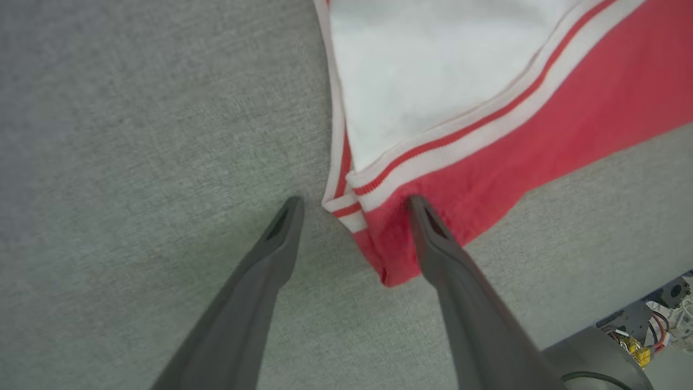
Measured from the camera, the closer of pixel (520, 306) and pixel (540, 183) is pixel (540, 183).
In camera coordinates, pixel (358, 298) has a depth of five inches.
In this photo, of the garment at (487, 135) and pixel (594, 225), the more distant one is pixel (594, 225).
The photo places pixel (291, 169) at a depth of four inches.
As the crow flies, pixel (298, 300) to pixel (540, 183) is five inches.
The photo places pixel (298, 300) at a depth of five inches.
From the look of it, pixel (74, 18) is three inches from the camera.
